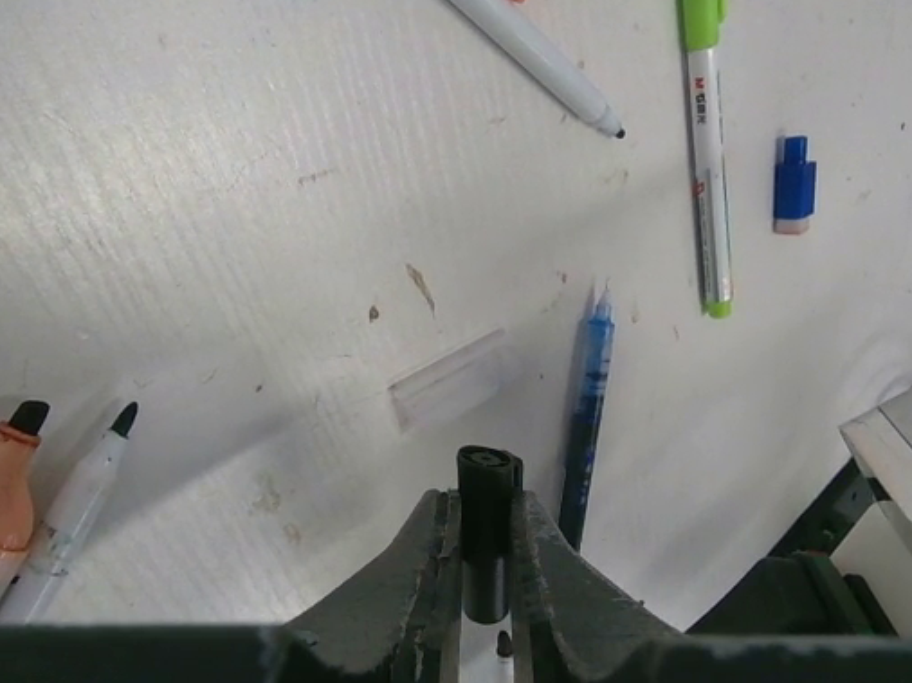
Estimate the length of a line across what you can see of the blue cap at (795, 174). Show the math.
Actual size ≈ 3.4 cm
Edge pixels: (795, 136), (795, 218)
Apparent size = 218 − 136 = 82 px
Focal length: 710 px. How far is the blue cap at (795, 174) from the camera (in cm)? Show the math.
Distance = focal length × actual size / apparent size = 710 × 3.4 / 82 = 29.4 cm
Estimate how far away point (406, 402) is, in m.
0.196
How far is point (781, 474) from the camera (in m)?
0.380
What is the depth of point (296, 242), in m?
0.163
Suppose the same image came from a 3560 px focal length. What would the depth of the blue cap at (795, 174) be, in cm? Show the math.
Distance = focal length × actual size / apparent size = 3560 × 3.4 / 82 = 147.6 cm
